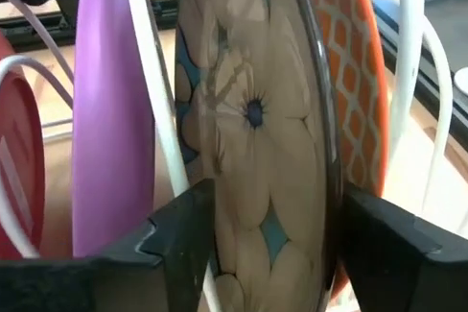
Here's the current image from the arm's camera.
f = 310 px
The Euclidean distance from the gripper fingertips to the patterned plate at <257, 121> is 31 mm.
